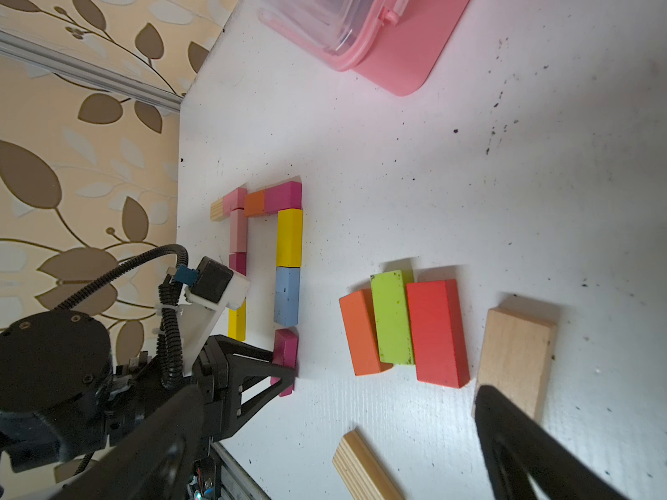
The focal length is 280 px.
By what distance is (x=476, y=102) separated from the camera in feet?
0.578

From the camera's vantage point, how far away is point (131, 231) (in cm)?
73.9

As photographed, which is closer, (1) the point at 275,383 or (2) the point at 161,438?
(2) the point at 161,438

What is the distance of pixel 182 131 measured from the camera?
0.707m

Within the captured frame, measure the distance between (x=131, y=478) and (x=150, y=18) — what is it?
29.67 inches

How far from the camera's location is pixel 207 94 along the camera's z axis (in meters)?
0.566

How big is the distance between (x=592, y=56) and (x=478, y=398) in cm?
16.2

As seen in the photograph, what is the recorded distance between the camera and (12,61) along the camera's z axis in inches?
24.27

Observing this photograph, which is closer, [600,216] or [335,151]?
[600,216]

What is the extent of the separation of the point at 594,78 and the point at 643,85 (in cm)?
1.9

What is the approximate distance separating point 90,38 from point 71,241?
16.72 inches

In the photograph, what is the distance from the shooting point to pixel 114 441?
0.220 meters

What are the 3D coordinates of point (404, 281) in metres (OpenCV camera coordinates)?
(0.050, 0.021, 0.198)

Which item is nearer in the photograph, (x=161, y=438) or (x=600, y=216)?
(x=161, y=438)

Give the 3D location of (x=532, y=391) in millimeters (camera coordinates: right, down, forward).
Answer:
(102, 67, 144)

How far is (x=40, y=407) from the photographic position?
166 millimetres

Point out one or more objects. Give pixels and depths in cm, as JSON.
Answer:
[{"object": "orange-and-magenta bar", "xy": [274, 200], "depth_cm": 32.6}, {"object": "yellow block", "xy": [290, 238], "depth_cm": 30.3}, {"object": "blue block", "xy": [286, 295], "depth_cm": 30.4}]

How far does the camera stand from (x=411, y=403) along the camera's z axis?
0.203m
